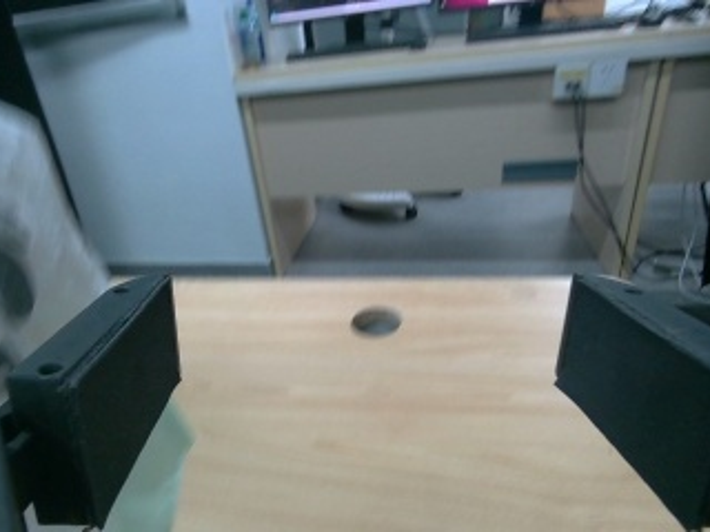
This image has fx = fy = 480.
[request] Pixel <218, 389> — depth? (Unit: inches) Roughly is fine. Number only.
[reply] 16
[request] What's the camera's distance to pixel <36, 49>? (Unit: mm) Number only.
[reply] 1459
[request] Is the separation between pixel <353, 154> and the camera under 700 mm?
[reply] Nope
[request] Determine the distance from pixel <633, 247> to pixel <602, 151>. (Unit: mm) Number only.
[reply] 311
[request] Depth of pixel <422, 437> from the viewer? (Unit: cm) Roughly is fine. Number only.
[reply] 35
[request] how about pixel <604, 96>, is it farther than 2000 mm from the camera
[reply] Nope
